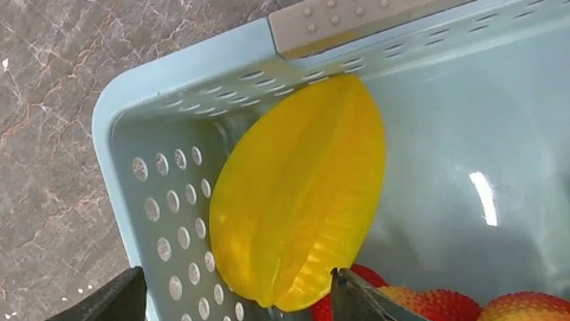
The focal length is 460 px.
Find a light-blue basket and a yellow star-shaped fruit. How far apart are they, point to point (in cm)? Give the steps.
Light-blue basket: at (136, 114), depth: about 15.1 cm
Yellow star-shaped fruit: at (299, 206), depth: about 16.6 cm
Gap in the image plane: about 6.3 cm
Depth gap = 16.6 - 15.1 = 1.5 cm
Total distance = sqrt(gap in the image plane^2 + depth gap^2) = sqrt(6.3^2 + 1.5^2) = 6.5 cm
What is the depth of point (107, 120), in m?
0.146
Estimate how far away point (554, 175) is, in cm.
18.7
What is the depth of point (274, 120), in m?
0.176
